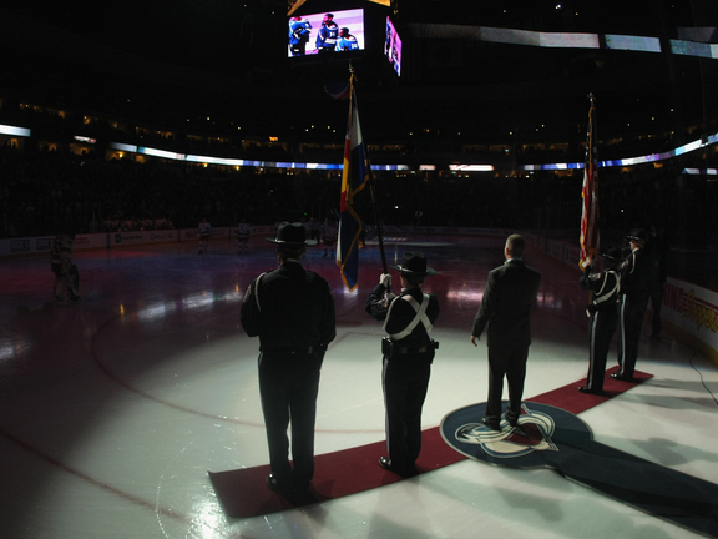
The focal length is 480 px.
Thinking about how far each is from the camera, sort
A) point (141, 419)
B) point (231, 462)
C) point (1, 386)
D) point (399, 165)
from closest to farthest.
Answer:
point (231, 462)
point (141, 419)
point (1, 386)
point (399, 165)

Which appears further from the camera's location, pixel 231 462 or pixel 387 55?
pixel 387 55

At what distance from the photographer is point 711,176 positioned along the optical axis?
7468 millimetres

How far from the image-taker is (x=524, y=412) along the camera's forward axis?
5.21 metres

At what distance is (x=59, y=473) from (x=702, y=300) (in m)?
8.98

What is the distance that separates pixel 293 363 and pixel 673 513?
2.90 metres

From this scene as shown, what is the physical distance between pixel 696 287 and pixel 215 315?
8831mm

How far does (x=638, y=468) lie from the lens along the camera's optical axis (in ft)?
13.3

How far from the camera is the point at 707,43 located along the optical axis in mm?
5928

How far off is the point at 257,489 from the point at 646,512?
283cm

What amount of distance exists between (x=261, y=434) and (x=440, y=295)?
333 inches

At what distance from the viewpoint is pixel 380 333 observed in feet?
28.1

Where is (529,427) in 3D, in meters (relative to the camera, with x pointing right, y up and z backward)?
(1.69, -1.57, -4.83)

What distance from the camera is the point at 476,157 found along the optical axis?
5129cm

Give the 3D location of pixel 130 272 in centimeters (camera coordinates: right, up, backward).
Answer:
(-743, -10, -1563)

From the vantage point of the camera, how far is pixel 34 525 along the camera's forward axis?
3260mm

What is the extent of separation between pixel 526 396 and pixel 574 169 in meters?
45.8

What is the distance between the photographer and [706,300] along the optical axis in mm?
7703

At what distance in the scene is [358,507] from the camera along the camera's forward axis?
11.4 feet

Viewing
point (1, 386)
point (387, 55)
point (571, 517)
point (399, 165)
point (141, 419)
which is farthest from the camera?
point (399, 165)

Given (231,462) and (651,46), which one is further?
(651,46)

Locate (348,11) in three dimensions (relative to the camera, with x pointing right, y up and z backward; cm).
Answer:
(-34, 806, -1515)

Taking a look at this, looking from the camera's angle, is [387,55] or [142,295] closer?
[142,295]
